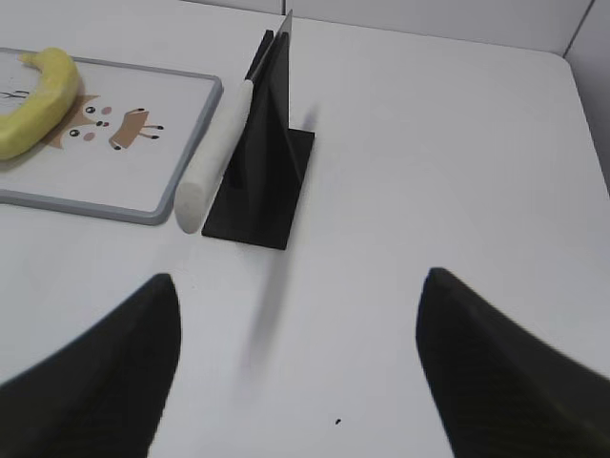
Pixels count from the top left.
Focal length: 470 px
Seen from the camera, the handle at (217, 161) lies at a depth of 285 mm.
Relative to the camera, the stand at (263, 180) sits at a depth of 423 mm.
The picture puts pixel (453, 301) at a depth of 99 mm.
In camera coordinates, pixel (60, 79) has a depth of 503 mm.
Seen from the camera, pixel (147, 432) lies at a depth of 98 mm.
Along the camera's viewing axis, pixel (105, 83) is 547 mm out.
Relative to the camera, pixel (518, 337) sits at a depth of 86 mm.
